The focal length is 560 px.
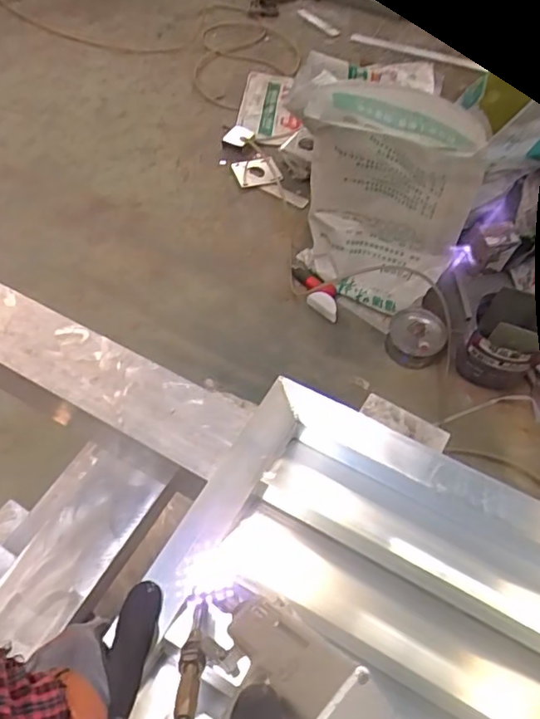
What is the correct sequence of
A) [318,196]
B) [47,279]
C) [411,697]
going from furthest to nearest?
[47,279] > [318,196] > [411,697]

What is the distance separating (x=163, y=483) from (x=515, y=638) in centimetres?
42.7

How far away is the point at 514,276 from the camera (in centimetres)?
176.0

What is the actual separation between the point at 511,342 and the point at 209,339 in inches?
31.85

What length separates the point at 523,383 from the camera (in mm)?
1540

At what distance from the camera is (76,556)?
0.657 m

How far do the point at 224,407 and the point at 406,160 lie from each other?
3.105 feet

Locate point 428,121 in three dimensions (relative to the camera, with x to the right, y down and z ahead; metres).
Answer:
(0.365, -0.549, 1.287)

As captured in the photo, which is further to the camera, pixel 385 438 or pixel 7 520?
pixel 7 520

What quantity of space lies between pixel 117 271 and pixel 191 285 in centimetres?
23.7

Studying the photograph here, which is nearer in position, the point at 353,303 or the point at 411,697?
the point at 411,697

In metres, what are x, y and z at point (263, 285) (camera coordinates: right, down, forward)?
(-0.019, -0.230, 1.724)

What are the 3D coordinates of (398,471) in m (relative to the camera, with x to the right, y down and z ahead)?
(0.122, 0.107, 0.532)

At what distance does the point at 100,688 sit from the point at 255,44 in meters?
2.791

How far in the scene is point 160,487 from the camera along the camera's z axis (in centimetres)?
71.5

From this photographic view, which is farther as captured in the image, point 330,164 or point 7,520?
point 330,164

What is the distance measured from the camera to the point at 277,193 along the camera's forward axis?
2.038 metres

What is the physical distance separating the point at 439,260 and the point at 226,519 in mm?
1262

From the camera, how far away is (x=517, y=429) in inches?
58.20

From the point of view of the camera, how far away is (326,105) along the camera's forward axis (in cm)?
135.5

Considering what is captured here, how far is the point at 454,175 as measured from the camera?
132.1cm

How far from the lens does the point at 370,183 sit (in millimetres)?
1468

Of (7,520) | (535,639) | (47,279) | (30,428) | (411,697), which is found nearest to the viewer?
(411,697)
